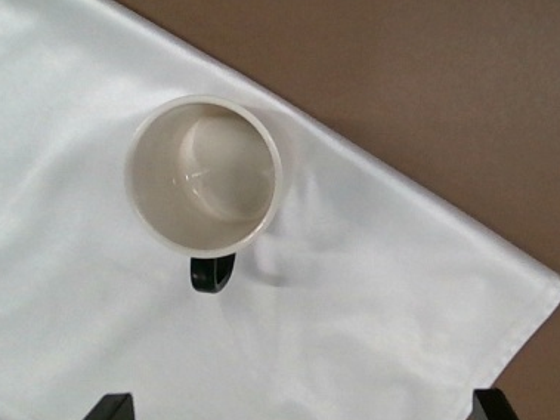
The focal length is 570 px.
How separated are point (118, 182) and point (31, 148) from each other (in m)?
0.070

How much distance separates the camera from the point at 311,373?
43.4 centimetres

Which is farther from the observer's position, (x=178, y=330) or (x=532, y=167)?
(x=178, y=330)

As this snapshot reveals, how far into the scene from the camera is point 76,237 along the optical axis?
1.471 feet

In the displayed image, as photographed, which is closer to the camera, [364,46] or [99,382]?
[364,46]

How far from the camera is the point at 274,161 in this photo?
38.8 cm

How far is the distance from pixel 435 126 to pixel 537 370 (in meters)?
0.197

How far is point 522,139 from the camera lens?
38.8cm

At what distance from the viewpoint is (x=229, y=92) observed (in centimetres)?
41.2

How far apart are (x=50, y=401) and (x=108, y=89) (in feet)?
0.805

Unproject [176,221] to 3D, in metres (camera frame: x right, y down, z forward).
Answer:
(-0.068, 0.007, 0.392)

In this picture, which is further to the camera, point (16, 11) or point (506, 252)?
point (16, 11)

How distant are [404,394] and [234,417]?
131mm

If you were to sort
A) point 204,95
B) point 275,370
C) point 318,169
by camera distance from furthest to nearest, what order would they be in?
point 275,370 → point 318,169 → point 204,95

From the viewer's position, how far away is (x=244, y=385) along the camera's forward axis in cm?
44.4

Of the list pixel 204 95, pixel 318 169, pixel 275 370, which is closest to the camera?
pixel 204 95

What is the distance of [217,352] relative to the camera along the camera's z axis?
444mm

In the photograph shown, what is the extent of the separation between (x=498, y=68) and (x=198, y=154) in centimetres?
22.3

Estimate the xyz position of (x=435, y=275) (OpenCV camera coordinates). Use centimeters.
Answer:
(11.3, 4.8, 40.8)

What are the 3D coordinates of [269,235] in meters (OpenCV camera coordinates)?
(-0.006, 0.019, 0.425)

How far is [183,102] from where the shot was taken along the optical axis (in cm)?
38.1

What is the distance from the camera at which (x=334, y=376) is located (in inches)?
17.00

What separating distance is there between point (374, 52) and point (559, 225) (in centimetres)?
18.2
